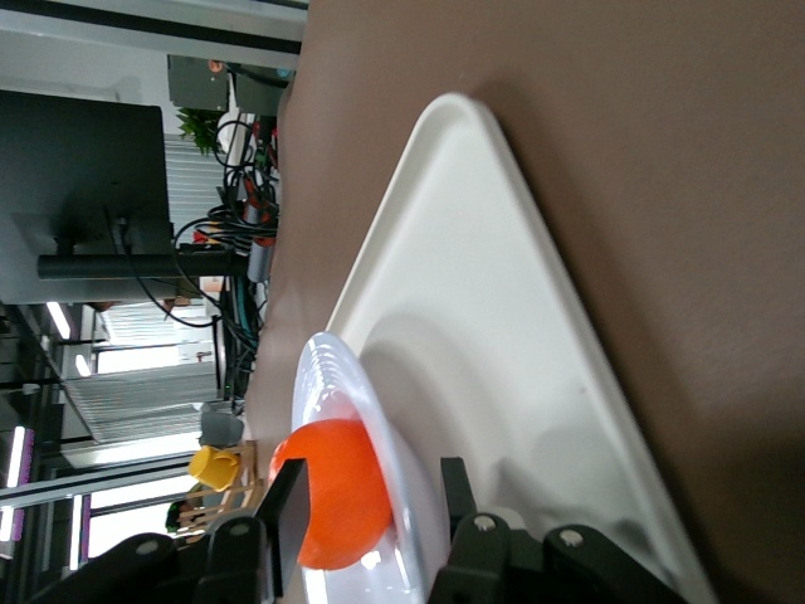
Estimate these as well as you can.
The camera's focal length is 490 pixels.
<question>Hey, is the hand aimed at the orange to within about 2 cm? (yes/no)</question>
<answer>no</answer>
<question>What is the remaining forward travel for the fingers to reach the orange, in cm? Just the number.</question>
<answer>5.3</answer>
